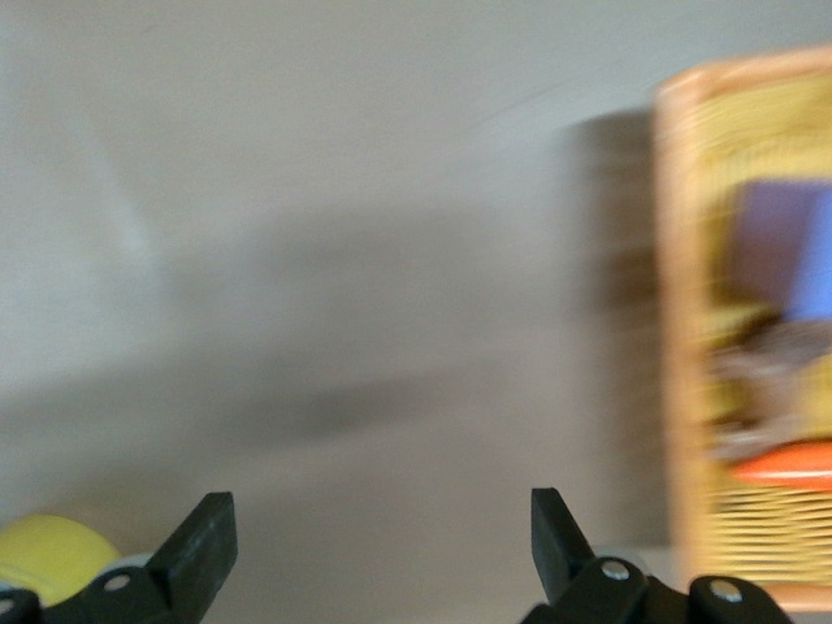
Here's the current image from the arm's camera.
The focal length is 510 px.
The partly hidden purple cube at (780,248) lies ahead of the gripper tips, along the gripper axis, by 89 millimetres.
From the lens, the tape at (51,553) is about 317 millimetres away.
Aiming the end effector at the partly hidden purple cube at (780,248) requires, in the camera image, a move up.
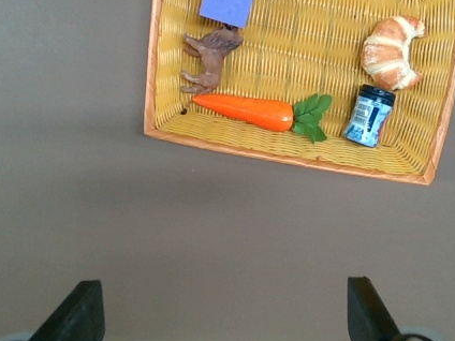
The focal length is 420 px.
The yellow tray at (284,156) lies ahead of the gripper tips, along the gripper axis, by 391 millimetres.
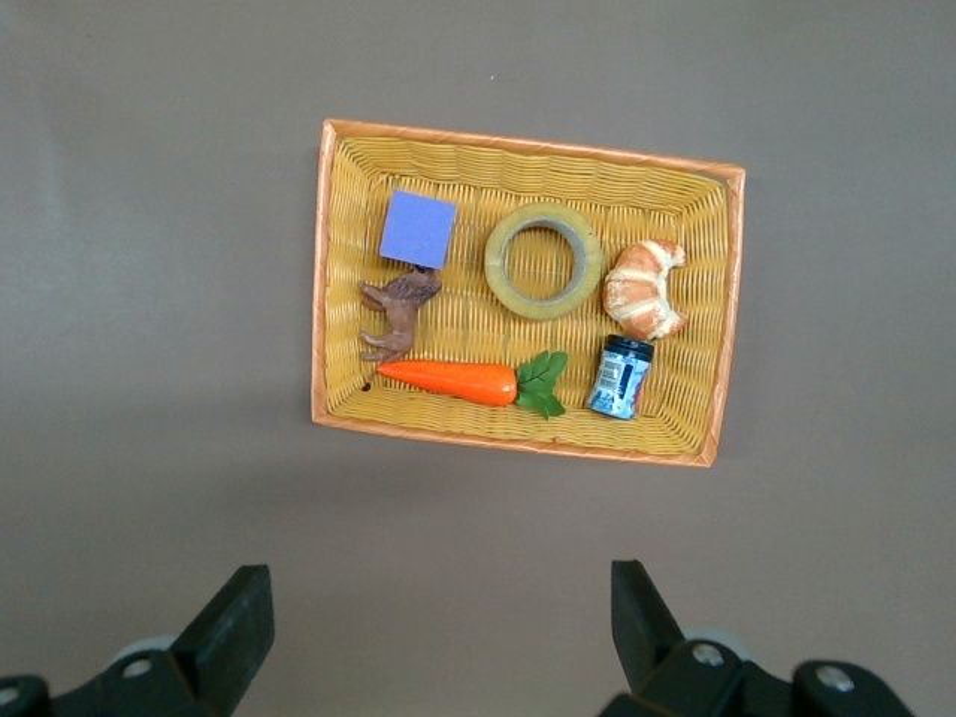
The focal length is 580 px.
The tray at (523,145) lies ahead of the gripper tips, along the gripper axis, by 382 millimetres.
